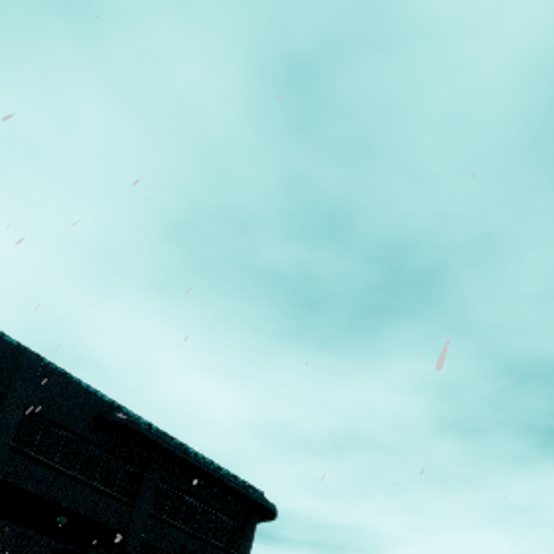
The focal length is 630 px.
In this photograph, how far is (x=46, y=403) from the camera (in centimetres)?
2703

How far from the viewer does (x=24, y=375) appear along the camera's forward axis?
86.7 ft

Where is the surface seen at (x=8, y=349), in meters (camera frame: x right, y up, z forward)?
(-11.41, -3.36, 26.47)

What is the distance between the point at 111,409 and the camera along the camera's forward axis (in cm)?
2966

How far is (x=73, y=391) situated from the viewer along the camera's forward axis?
2834 centimetres

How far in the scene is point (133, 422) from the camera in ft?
94.7

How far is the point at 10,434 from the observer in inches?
987

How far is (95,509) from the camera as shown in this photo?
27.2m

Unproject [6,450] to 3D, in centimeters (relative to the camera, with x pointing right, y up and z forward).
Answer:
(-1110, -728, 2471)

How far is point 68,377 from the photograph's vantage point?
28315 millimetres

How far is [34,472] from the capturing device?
25530 millimetres
